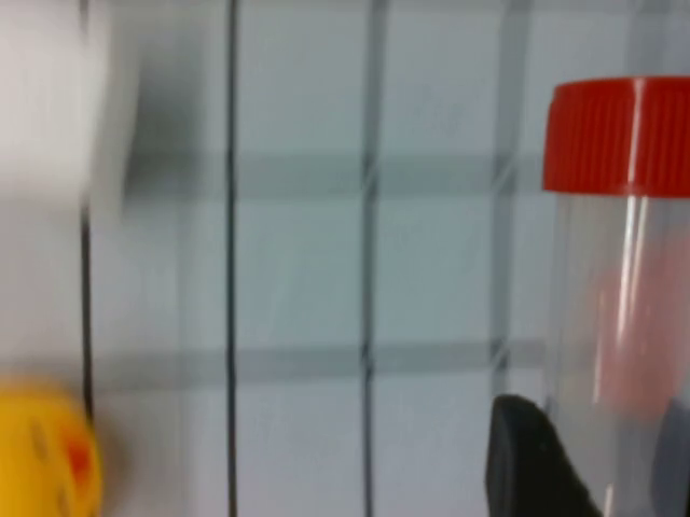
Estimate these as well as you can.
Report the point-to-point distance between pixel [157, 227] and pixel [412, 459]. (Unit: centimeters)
10.8

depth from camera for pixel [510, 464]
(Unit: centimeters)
9.0

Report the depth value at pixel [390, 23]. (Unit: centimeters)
20.9

